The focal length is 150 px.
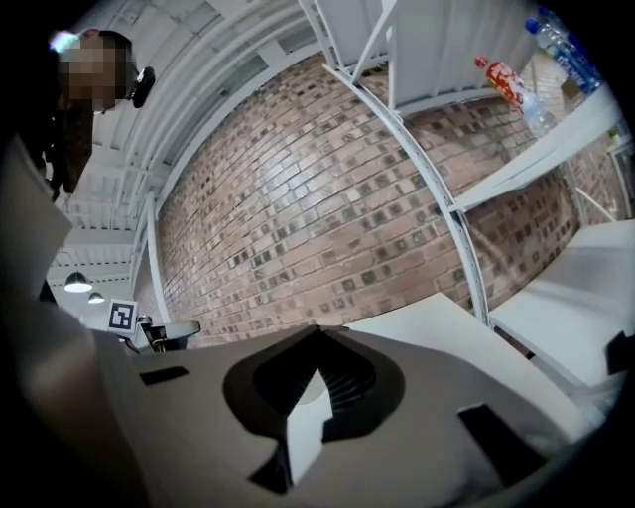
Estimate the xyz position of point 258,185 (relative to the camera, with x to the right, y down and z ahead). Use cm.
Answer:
(-30.9, -33.9, 70.9)

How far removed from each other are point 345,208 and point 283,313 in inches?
21.15

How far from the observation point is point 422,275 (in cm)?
46.2

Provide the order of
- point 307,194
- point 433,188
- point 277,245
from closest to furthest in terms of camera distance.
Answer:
1. point 433,188
2. point 307,194
3. point 277,245

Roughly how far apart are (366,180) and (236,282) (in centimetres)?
82.0

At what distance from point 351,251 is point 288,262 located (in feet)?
0.91

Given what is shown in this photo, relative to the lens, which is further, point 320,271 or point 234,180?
point 234,180

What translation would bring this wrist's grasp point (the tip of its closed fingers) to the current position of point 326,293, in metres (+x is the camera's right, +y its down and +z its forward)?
(0.042, 0.118, 0.479)

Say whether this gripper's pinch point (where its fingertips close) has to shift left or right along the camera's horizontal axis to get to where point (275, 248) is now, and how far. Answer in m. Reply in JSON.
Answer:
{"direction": "left", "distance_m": 0.190}

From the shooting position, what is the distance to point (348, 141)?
0.54 meters

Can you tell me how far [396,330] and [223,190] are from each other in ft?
3.65

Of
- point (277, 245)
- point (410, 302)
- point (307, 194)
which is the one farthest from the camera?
point (277, 245)

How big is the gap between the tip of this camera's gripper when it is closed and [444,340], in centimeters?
33.2

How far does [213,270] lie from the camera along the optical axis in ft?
2.80

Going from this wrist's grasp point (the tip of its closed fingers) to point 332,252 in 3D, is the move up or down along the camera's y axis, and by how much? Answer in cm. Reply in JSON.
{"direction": "up", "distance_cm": 4.6}

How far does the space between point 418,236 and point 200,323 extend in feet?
5.06

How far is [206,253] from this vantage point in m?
0.88

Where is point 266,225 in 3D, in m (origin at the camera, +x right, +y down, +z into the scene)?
(-0.248, -0.119, 0.689)

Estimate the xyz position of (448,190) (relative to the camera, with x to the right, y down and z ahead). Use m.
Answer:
(0.474, -0.220, 0.419)

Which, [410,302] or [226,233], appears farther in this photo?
[226,233]

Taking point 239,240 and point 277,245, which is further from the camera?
point 239,240

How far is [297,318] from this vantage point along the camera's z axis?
63.6 cm

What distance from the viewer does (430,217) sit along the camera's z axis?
1.472 ft

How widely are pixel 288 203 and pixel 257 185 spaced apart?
0.772ft

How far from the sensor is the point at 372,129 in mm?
505

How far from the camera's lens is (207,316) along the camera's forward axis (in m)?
0.91

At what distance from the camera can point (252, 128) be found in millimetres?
741
